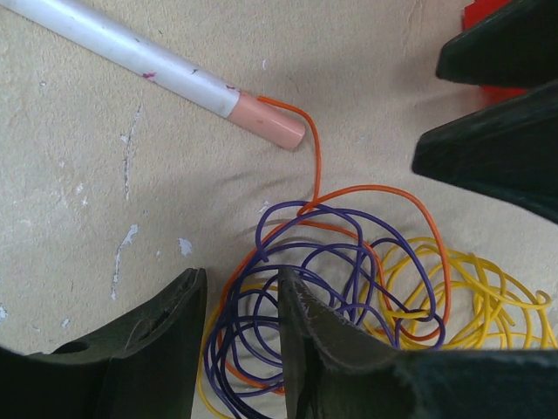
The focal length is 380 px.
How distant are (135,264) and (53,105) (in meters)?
0.066

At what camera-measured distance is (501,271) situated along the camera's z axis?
195mm

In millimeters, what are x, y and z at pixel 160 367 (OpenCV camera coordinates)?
(-25, 33, 78)

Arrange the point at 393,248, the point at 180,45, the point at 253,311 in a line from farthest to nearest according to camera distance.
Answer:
the point at 393,248 > the point at 253,311 > the point at 180,45

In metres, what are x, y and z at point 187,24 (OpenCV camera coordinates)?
(-0.036, -0.071, 0.143)

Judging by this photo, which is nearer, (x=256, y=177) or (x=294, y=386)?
(x=294, y=386)

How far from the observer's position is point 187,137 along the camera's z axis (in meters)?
0.147

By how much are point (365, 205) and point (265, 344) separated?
7.9cm

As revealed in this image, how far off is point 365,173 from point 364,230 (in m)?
0.027

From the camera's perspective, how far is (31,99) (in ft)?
0.417

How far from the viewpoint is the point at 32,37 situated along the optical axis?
0.411 ft

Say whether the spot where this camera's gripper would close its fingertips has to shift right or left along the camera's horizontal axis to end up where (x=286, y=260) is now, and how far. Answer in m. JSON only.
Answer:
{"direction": "right", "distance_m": 0.018}

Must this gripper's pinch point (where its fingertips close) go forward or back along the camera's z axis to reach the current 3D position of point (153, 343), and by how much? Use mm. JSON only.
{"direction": "back", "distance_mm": 74}

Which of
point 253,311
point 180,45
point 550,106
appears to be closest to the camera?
point 550,106

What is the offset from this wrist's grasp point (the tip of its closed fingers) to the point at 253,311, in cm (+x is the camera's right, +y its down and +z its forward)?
(0.4, 1.8, 1.6)

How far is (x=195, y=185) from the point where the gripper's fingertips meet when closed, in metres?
0.041

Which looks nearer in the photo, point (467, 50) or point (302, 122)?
point (467, 50)

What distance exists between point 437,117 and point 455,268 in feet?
0.256

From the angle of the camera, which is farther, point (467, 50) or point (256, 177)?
point (256, 177)

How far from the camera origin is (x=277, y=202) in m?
0.163

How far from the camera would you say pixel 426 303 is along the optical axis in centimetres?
19.4

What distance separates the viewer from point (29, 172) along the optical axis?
12.9 centimetres

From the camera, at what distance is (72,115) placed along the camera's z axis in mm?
132

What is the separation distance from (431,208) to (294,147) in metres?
0.084

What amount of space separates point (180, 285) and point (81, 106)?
0.248 feet

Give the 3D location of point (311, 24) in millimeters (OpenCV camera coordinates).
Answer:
(14, -79, 161)

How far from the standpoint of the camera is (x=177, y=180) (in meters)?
0.147
